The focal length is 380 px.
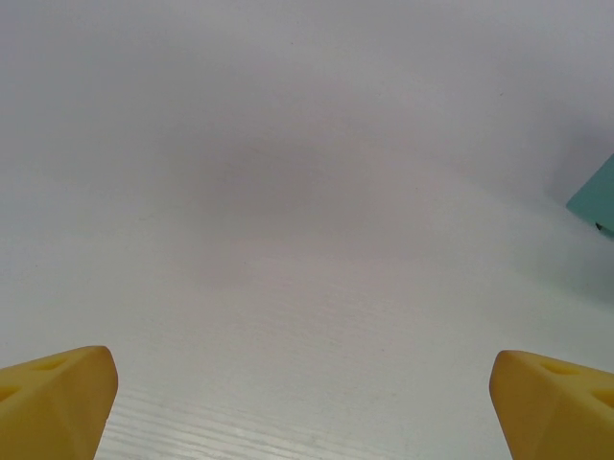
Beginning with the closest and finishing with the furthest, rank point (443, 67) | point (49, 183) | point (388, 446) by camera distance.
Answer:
point (49, 183), point (388, 446), point (443, 67)

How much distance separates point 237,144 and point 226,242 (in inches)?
2.30

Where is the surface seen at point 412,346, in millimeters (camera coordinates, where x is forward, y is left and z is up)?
(233, -67, -72)

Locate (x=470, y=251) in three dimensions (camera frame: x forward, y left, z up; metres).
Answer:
(0.250, -0.111, -0.014)

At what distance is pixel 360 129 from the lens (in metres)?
0.24

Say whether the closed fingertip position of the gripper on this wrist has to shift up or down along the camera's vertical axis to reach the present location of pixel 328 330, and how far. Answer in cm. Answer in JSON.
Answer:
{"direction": "down", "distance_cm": 2.5}

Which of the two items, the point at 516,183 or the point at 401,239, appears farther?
the point at 516,183

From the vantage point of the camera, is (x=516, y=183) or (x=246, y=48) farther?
(x=516, y=183)

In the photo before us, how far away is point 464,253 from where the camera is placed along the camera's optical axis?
249 millimetres

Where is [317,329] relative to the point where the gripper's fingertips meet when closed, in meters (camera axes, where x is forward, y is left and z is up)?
(0.128, -0.006, -0.024)

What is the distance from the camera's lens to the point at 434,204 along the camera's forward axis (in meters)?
0.25

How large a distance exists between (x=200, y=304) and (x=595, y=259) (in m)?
0.28

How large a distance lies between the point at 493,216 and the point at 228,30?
21.1 cm

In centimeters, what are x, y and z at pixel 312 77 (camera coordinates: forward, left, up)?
(23.7, -0.5, 9.7)

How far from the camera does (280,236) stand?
22.2cm

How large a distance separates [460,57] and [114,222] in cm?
25.3

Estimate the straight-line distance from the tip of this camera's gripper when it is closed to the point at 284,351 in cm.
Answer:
12.7

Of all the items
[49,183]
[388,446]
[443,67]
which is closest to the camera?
[49,183]

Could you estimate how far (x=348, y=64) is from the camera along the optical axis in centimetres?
24.4

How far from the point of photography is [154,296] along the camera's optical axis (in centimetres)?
20.2

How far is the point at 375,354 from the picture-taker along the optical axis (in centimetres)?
22.7

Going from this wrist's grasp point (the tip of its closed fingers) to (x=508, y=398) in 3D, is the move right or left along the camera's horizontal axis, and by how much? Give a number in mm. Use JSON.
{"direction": "right", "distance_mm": 46}

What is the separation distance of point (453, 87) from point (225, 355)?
0.755ft

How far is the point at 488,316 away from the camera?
0.814 feet

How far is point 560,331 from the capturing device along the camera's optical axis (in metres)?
0.26

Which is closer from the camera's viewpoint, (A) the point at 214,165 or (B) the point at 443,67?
(A) the point at 214,165

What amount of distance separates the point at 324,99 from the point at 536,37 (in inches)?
7.18
